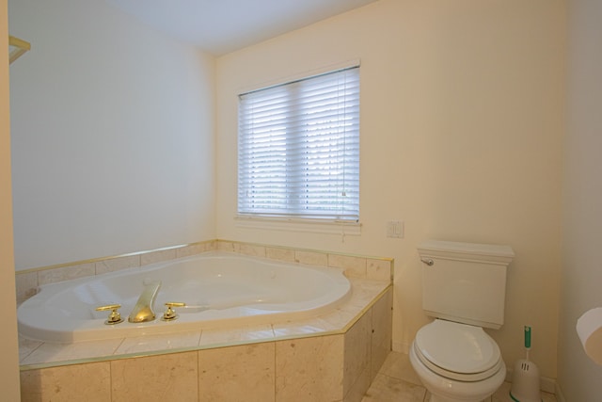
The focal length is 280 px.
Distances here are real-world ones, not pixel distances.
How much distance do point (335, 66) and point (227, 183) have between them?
4.78ft

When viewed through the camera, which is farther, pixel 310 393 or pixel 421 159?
pixel 421 159

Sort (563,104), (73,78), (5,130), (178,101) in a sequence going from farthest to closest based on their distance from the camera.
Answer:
(178,101) > (73,78) > (563,104) > (5,130)

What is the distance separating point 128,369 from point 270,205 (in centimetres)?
165

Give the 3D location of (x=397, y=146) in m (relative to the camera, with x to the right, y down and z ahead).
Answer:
(0.66, -0.38, 1.93)

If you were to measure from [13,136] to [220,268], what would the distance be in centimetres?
161

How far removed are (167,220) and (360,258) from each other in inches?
64.1

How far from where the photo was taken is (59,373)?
996 millimetres

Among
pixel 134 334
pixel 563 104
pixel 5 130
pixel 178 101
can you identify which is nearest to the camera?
pixel 5 130

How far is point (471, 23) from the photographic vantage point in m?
1.69

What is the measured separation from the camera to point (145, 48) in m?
2.19

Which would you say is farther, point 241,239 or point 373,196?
point 241,239

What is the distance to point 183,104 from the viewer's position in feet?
8.16

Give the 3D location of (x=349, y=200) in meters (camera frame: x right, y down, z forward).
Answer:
(0.37, -0.01, 2.15)

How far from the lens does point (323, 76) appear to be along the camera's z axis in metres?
2.23

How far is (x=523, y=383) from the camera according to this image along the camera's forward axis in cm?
145

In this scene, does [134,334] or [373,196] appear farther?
[373,196]

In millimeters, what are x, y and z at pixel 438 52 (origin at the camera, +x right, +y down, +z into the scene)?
(877, -946, 1783)

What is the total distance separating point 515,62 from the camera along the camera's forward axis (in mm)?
1589

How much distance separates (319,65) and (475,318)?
2017 millimetres

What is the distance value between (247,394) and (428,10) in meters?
2.38

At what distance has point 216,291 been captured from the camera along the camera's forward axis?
234 centimetres

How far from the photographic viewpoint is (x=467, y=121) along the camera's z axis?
1.72 m
